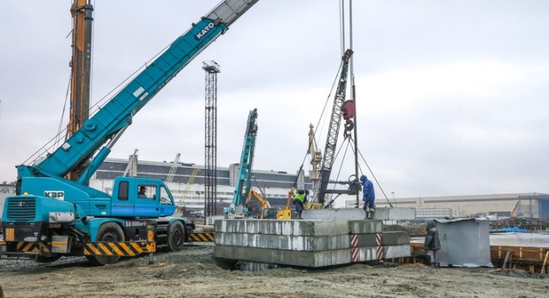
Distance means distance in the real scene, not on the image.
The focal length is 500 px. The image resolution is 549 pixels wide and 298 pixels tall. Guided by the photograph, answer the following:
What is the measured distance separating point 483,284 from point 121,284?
721 cm

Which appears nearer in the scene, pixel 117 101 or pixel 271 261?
pixel 271 261

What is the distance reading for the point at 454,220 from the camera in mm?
13531

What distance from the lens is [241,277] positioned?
10.7 metres

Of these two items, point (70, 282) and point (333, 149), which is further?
point (333, 149)

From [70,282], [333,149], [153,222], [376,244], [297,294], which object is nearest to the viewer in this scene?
[297,294]

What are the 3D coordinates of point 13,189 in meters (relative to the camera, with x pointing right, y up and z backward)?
(-11.39, -1.78, -21.69)

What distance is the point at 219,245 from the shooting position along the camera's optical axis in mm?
14273

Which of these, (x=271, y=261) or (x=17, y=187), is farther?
(x=17, y=187)

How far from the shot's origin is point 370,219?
13414 mm

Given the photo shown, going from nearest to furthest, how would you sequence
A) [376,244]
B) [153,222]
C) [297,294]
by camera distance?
[297,294] → [376,244] → [153,222]

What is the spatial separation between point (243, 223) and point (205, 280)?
10.7 ft

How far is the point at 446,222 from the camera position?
13.5 m

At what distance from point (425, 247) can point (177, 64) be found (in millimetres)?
9804

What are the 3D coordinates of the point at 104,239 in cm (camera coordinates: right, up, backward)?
(-489, -260, -1429)

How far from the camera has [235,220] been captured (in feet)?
45.5

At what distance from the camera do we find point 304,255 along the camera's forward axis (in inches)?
454

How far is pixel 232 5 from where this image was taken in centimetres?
1762

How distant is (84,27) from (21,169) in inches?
261

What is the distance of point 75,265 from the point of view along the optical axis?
48.1 ft

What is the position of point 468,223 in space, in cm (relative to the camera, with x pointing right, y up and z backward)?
(518, -198, -1325)

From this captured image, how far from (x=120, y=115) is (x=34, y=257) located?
16.6ft

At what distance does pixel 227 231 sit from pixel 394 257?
4649 millimetres
